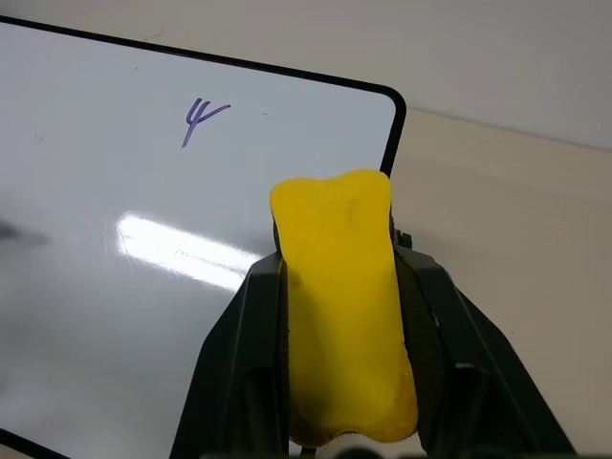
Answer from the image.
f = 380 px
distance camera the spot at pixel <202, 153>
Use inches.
The camera is 7.3 inches from the spot at pixel <202, 153>.
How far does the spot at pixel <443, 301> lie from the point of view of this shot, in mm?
Roughly 72 millimeters from the viewpoint.
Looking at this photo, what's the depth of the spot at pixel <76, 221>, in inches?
I'd say 6.9 inches.
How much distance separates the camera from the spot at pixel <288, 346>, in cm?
Somewhere near 8.6 centimeters.
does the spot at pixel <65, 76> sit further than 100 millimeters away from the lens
Yes
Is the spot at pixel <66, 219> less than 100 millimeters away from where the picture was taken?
No
